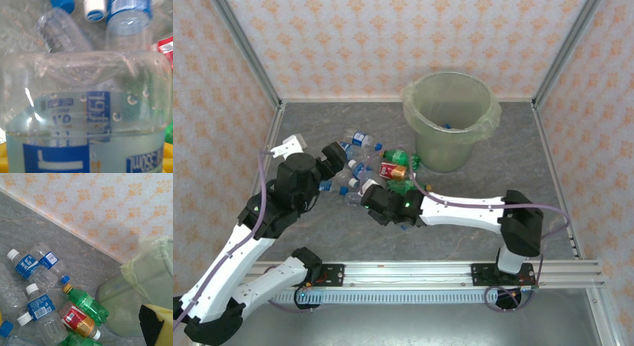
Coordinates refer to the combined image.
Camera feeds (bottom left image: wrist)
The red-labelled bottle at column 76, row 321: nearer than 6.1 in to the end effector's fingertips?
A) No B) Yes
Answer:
A
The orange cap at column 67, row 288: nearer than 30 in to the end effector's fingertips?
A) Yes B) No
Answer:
A
